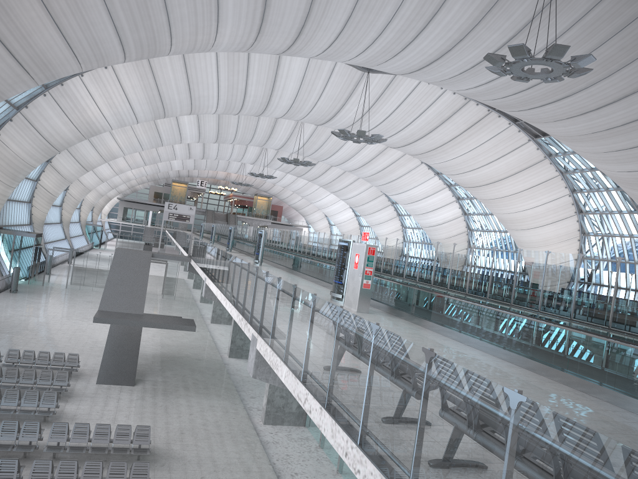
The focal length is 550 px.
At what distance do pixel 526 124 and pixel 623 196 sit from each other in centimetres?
952

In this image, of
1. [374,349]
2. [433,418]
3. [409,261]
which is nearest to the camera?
[433,418]

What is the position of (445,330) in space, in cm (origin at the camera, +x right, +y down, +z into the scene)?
(284, 204, 1245)

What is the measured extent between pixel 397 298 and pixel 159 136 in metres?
48.7

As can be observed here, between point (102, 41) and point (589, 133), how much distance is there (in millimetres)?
27261

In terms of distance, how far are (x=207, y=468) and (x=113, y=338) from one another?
36.5ft

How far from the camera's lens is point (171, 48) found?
26.4m

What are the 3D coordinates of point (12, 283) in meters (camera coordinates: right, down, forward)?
(-21.66, 3.10, 39.00)

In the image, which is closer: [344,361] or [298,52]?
[344,361]

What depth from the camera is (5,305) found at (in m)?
34.1

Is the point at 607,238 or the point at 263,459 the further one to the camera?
the point at 607,238

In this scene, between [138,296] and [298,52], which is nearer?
[138,296]

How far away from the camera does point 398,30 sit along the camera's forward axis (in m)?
26.2

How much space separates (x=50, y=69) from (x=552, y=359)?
23.6 meters

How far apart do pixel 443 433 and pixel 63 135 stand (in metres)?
41.7

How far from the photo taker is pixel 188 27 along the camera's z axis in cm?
2436

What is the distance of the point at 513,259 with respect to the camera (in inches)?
515

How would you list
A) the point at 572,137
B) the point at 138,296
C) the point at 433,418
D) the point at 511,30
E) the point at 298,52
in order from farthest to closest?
the point at 572,137 → the point at 298,52 → the point at 511,30 → the point at 138,296 → the point at 433,418

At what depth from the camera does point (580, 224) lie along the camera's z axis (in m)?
48.9

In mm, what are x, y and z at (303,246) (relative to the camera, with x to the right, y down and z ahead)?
(-864, 370, 31283)

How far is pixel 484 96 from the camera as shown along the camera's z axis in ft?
109

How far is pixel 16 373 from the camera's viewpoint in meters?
19.0

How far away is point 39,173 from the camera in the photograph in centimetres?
5410
